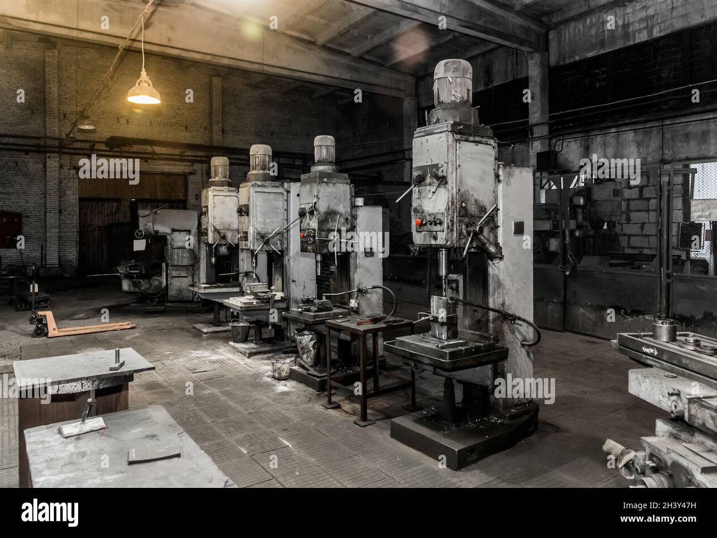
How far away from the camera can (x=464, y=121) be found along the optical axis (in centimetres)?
342

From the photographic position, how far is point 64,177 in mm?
12145

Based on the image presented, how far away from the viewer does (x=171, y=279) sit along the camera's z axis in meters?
9.18

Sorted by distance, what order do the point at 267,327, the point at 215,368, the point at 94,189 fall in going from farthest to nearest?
the point at 94,189 > the point at 267,327 > the point at 215,368

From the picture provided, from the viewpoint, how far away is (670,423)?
2341mm

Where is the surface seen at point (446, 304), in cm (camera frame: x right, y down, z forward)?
(58, 23, 325)

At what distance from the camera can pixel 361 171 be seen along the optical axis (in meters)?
14.0

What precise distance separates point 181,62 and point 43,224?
543cm

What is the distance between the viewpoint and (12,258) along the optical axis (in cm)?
1175

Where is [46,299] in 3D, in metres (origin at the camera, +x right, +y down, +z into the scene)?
(-5.75, 0.56, 9.03)

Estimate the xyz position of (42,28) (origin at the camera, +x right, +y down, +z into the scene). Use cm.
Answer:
(-508, -386, 789)

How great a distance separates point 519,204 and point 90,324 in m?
6.96

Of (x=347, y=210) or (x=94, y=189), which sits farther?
(x=94, y=189)

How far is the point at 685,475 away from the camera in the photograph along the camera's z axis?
200 centimetres

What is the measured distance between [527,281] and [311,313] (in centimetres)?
204

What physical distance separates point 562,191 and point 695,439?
5.48 meters

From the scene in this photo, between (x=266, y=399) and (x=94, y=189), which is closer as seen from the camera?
(x=266, y=399)

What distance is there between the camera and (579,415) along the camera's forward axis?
4034 millimetres

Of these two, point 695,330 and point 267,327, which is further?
point 267,327

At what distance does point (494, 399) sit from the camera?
139 inches

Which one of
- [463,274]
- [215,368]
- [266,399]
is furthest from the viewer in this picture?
[215,368]

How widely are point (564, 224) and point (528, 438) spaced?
14.4ft
